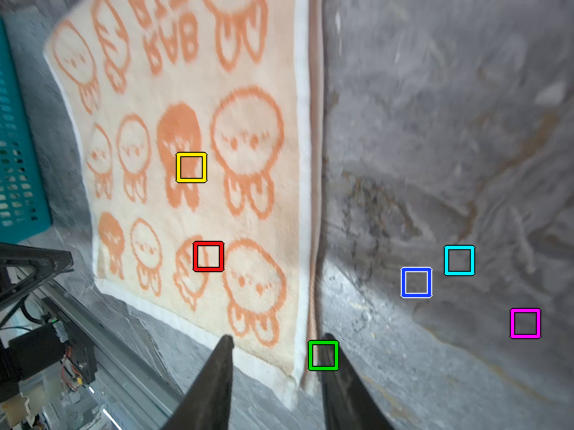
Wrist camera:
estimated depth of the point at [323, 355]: 8.6 centimeters
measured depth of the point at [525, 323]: 9.1 centimeters
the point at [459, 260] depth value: 9.8 centimeters
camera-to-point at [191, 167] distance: 16.0 centimeters
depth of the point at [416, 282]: 10.7 centimeters
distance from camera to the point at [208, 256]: 16.7 centimeters
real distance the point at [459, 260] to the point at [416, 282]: 1.8 centimeters
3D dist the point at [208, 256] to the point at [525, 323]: 16.1 centimeters
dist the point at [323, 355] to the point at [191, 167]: 13.1 centimeters
